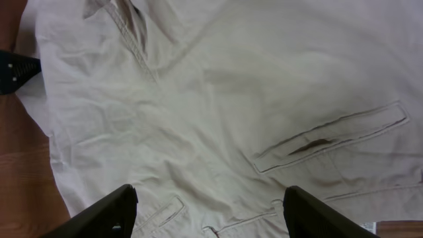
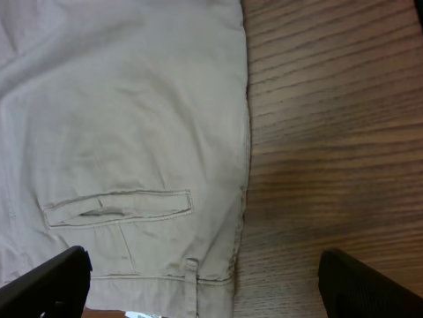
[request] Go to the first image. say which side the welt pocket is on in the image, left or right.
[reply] Right.
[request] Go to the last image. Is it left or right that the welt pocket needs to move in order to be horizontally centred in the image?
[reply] Right.
